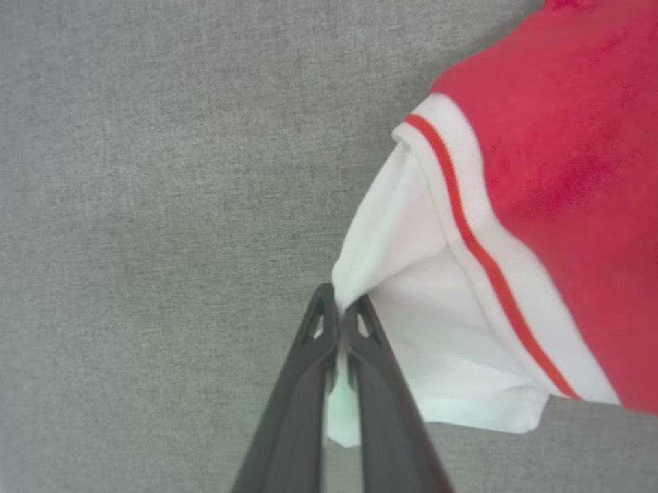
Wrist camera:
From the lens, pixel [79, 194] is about 18 centimeters away.
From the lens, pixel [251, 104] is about 16 centimeters away.
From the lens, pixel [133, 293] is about 18 centimeters away.
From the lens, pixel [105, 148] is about 17 centimeters away.
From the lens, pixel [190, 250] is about 17 centimeters away.
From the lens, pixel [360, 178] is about 15 centimeters away.
